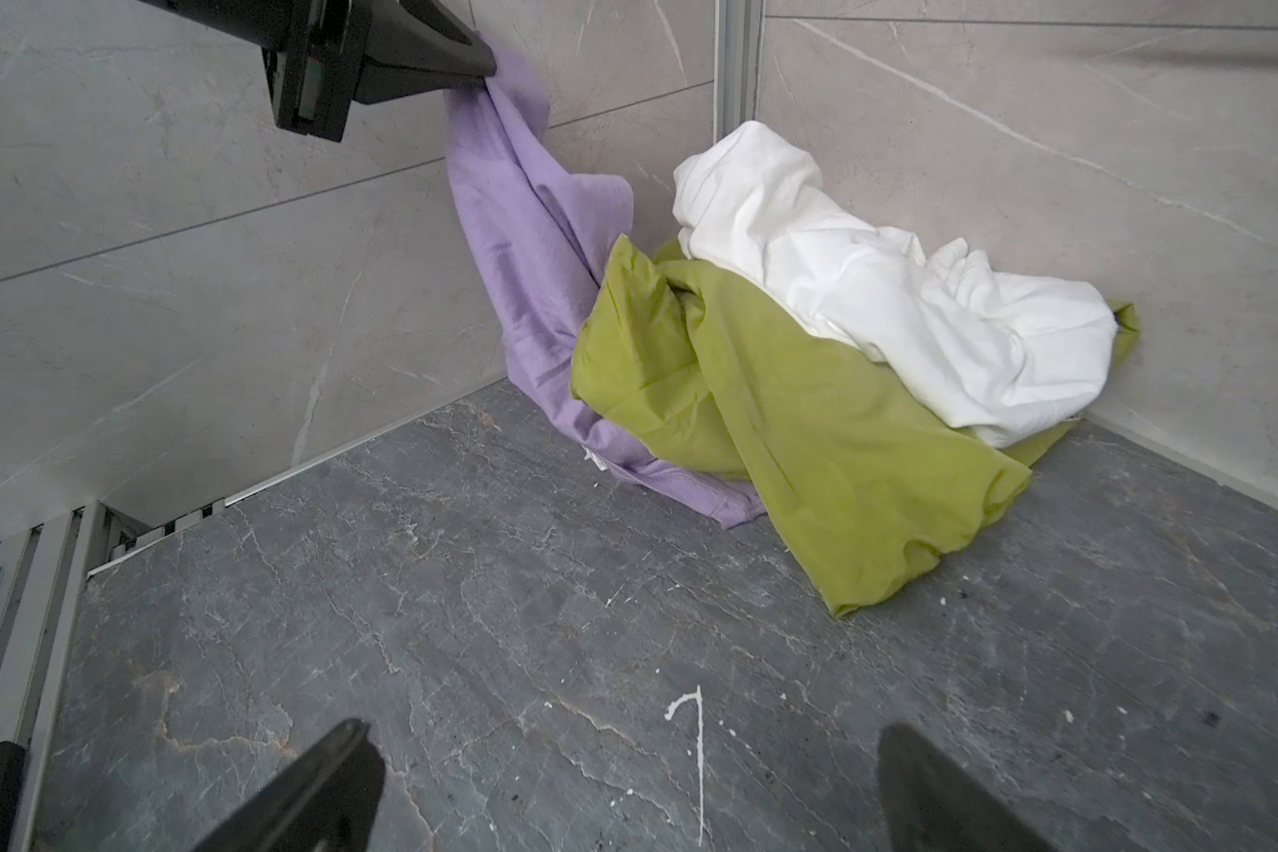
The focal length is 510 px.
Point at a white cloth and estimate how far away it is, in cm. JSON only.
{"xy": [875, 297], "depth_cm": 34.6}
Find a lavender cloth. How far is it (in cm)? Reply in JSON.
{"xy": [529, 257], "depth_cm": 32.0}
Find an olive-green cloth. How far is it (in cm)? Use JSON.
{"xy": [797, 422], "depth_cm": 32.4}
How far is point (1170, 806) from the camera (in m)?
0.23
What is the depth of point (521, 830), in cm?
25.1
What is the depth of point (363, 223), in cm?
46.1
